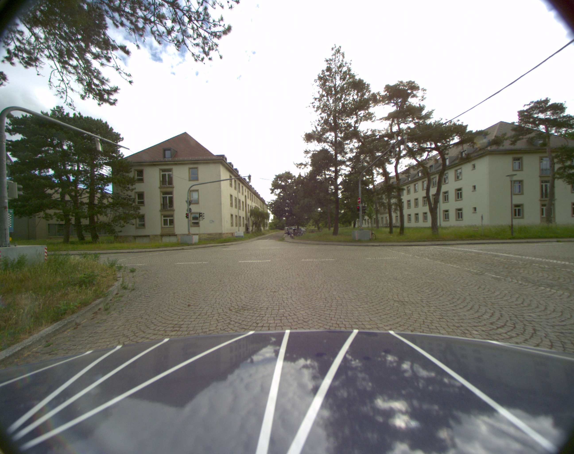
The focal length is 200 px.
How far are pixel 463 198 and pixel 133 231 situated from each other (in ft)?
177

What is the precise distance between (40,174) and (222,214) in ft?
74.2

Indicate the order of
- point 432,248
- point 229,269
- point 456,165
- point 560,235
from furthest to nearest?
point 456,165
point 560,235
point 432,248
point 229,269

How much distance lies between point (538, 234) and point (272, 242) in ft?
79.5

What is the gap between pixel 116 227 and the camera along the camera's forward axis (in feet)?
101

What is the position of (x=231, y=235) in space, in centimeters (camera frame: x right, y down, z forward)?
(-975, 104, 3492)

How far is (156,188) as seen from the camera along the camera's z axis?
101 feet

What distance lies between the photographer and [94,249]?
18052 mm

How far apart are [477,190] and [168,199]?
48352 millimetres

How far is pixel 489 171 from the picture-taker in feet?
98.3

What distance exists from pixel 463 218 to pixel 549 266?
1329 inches

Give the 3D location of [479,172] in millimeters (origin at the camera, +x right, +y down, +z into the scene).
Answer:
(29873, -8815, 31436)

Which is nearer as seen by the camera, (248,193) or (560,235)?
(560,235)

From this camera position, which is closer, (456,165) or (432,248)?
(432,248)

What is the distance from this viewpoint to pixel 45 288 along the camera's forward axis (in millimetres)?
4841

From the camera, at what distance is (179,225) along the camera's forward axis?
30677 millimetres

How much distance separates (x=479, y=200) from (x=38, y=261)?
46435 mm

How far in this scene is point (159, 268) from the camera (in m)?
9.18

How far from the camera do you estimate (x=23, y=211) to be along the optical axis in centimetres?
2102

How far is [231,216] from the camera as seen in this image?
34752 millimetres

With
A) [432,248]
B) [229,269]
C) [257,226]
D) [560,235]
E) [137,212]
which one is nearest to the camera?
[229,269]

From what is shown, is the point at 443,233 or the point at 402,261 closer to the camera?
the point at 402,261

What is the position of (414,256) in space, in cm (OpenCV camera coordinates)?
(663, 140, 1059)
